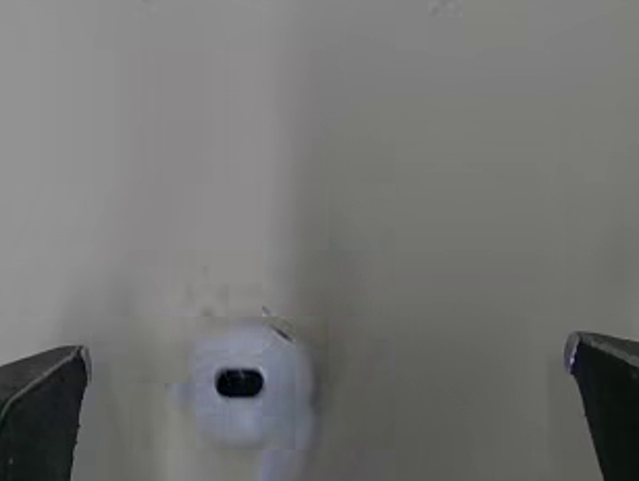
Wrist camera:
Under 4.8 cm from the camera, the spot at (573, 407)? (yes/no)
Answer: no
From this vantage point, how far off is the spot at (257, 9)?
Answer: about 10 cm
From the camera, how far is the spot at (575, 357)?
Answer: about 11 cm
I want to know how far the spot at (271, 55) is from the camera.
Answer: about 10 cm
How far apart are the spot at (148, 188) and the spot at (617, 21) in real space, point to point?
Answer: about 6 cm
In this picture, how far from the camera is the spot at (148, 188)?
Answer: about 10 cm
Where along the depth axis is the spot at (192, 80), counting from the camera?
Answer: about 10 cm
